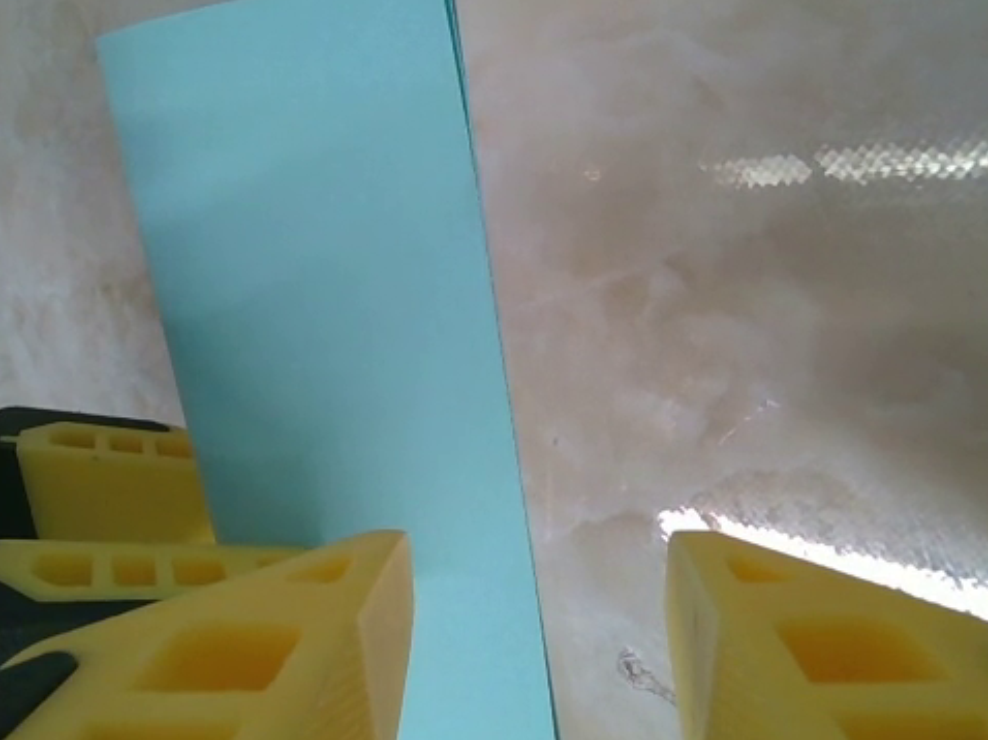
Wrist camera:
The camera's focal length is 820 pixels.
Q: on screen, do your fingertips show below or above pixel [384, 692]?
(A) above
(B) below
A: (A) above
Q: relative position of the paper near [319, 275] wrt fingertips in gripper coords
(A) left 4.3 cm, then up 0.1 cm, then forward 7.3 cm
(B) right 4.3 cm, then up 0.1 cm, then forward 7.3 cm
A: (A) left 4.3 cm, then up 0.1 cm, then forward 7.3 cm
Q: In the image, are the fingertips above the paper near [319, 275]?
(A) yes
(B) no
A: (B) no
